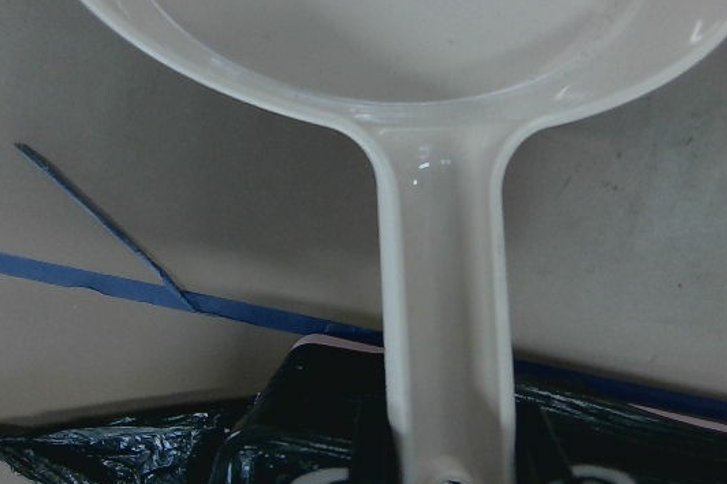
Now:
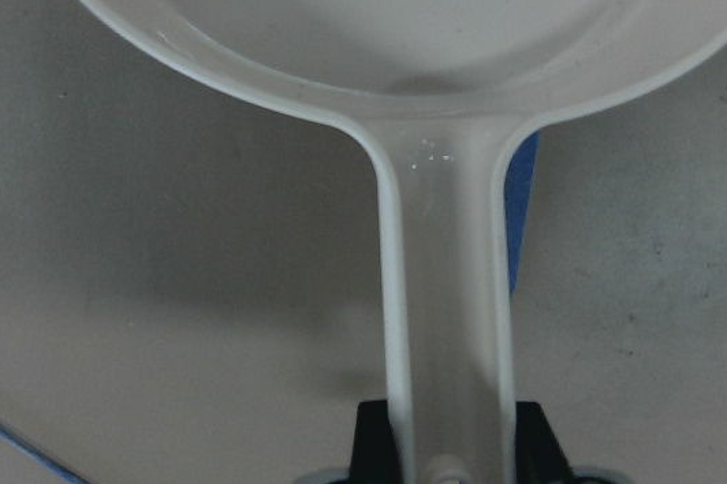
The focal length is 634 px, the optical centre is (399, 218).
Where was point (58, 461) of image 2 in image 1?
[114, 223]
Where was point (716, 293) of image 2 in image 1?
[697, 139]
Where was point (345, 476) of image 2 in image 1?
on the gripper
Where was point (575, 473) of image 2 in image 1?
on the gripper
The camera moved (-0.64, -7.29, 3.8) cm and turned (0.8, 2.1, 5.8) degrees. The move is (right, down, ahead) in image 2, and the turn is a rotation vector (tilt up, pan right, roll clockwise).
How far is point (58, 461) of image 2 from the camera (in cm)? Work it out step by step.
Same point in image 1: (114, 223)
Lens distortion: small
Corrected for the turn = (114, 223) rotated by (-0.8, -2.1, -5.8) degrees = (88, 262)
Disparity in y = 262 - 461 = -199 px
Pixels from centre = 262 - 218 = 44 px
Depth = (focal length · move down - pixels from centre · move ahead) / disparity = (634 · (-7.29) - 44 · 3.8) / (-199) = (-4621.86 - 167.2) / (-199) = -4789.06 / (-199) = 24.1 cm
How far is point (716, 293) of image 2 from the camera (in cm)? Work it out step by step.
Same point in image 1: (697, 139)
Lens distortion: small
Corrected for the turn = (697, 139) rotated by (-0.8, -2.1, -5.8) degrees = (660, 121)
Disparity in y = 121 - 293 = -172 px
Pixels from centre = 121 - 218 = -97 px
Depth = (focal length · move down - pixels from centre · move ahead) / disparity = (634 · (-7.29) - (-97) · 3.8) / (-172) = (-4621.86 - (-368.6)) / (-172) = -4253.26 / (-172) = 24.7 cm
